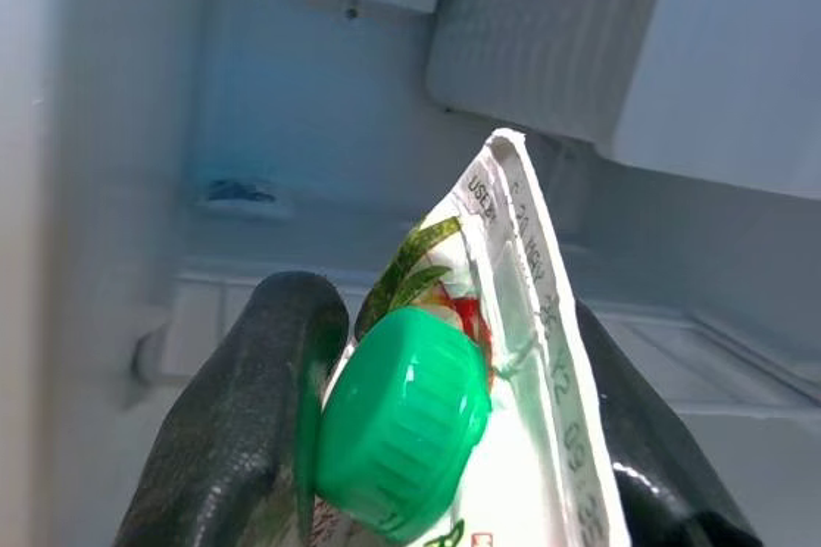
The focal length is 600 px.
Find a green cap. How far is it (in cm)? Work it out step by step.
Pixel: (406, 409)
Opposite edges: (359, 519), (446, 324)
Apparent size = √((446 - 359)² + (519 - 324)²) = 214 px
Actual size ≈ 2.6 cm
Depth = focal length × actual size / apparent size = 600 × 2.6 / 214 = 7.3 cm
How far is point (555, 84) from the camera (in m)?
0.262
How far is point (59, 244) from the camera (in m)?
0.108
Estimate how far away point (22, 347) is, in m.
0.101
